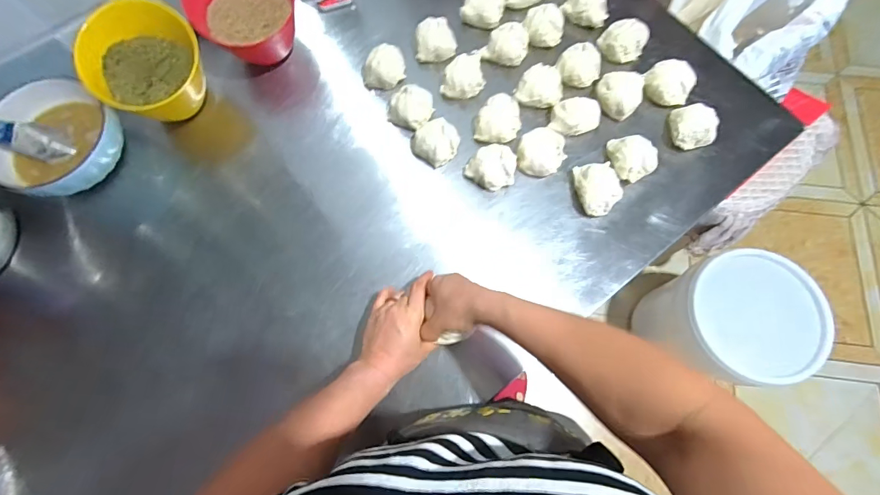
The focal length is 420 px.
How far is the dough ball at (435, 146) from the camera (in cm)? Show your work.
Opposite edges: (450, 123), (420, 159)
Physical span ≈ 7.3 cm
Span in the image = √((450 - 420)² + (159 - 123)²) = 47 px
Distance from the camera = focal length · physical span / span in the image = 420 · 7.3 / 47 = 65.2 cm
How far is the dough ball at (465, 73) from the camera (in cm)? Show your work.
Opposite edges: (462, 53), (462, 99)
Physical span ≈ 7.7 cm
Span in the image = 99 - 53 = 46 px
Distance from the camera = focal length · physical span / span in the image = 420 · 7.7 / 46 = 70.3 cm
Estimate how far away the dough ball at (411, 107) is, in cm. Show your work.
Opposite edges: (411, 84), (411, 131)
Physical span ≈ 7.5 cm
Span in the image = 131 - 84 = 47 px
Distance from the camera = focal length · physical span / span in the image = 420 · 7.5 / 47 = 67.0 cm
